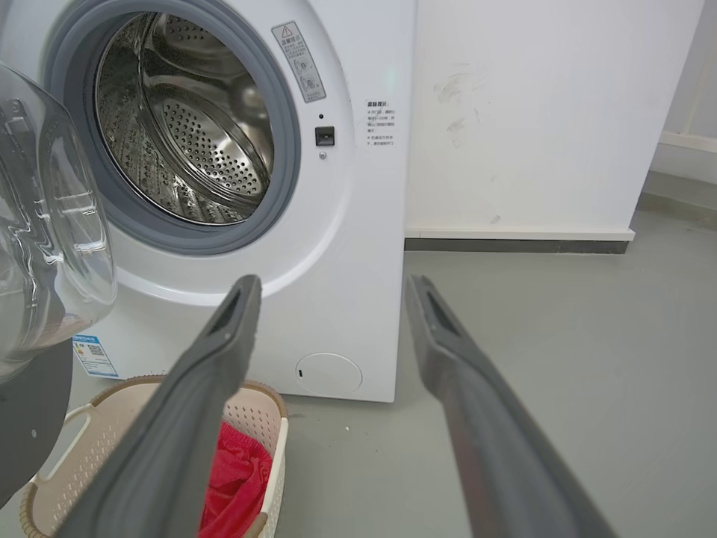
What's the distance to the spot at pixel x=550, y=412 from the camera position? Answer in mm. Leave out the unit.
684
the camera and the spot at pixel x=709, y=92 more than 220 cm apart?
no
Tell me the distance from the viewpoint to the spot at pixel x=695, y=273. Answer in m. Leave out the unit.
1.033
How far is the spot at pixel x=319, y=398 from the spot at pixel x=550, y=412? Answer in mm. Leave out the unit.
416
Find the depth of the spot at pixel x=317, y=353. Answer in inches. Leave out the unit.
23.9
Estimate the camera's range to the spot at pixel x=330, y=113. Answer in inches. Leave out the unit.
16.5
